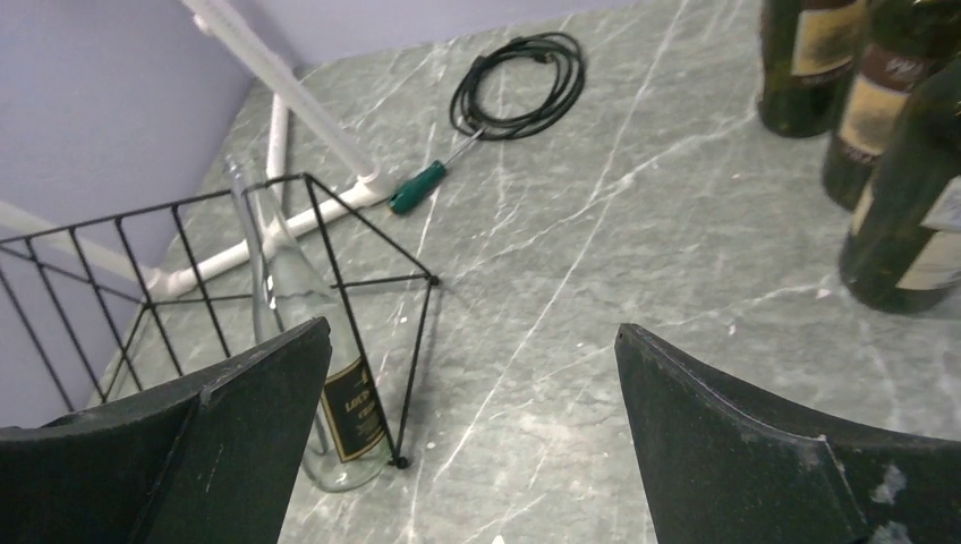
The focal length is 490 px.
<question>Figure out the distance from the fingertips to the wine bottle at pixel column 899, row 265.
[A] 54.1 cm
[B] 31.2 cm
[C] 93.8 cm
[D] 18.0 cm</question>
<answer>[B] 31.2 cm</answer>
